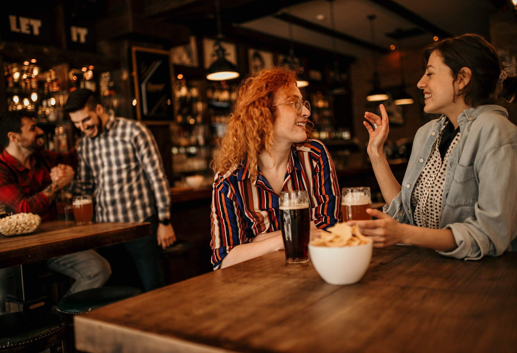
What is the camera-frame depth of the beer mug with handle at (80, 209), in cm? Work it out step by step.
Edges: (78, 195), (78, 224)
Physical span across the line of sight ≈ 16.7 cm
Apparent span = 224 − 195 = 29 px
Focal length ≈ 440 px
Depth = focal length × physical span / apparent span = 440 × 16.7 / 29 = 253.4 cm
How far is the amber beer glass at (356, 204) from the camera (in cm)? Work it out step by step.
Edges: (356, 187), (356, 220)
Physical span across the line of sight ≈ 9.8 cm
Apparent span = 220 − 187 = 33 px
Depth = focal length × physical span / apparent span = 440 × 9.8 / 33 = 130.7 cm
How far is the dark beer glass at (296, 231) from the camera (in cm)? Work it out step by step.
Edges: (294, 190), (294, 263)
Physical span across the line of sight ≈ 20.5 cm
Apparent span = 263 − 190 = 73 px
Depth = focal length × physical span / apparent span = 440 × 20.5 / 73 = 123.6 cm
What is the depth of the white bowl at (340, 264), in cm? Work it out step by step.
Edges: (309, 255), (372, 254)
Physical span across the line of sight ≈ 14.2 cm
Apparent span = √((372 − 309)² + (255 − 254)²) = 63 px
Depth = focal length × physical span / apparent span = 440 × 14.2 / 63 = 99.2 cm
